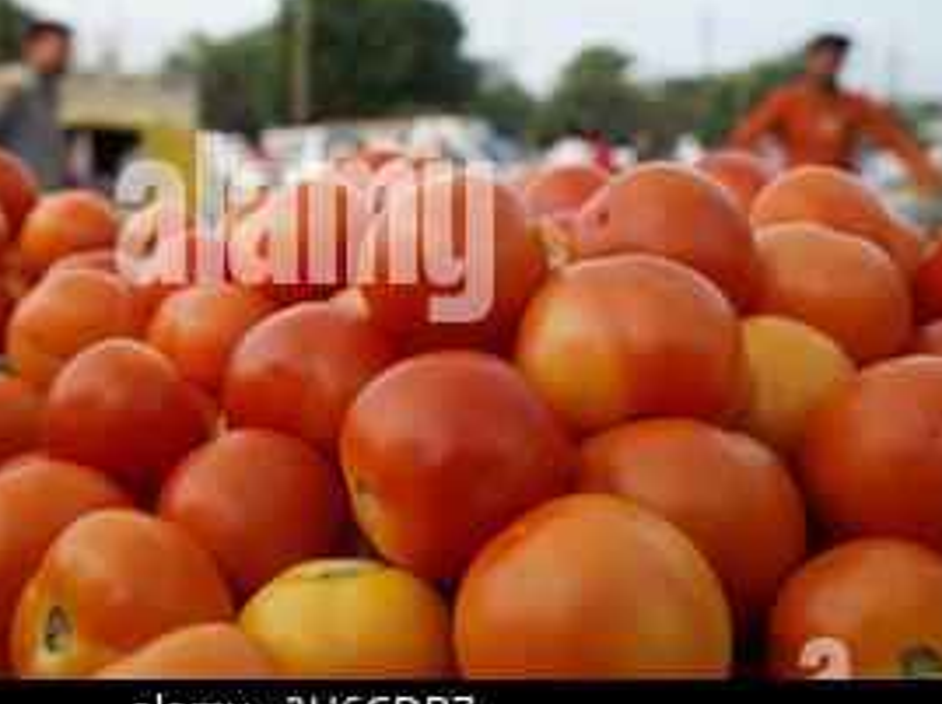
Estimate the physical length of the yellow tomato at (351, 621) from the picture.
0.051 m
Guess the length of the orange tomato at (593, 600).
0.059 m
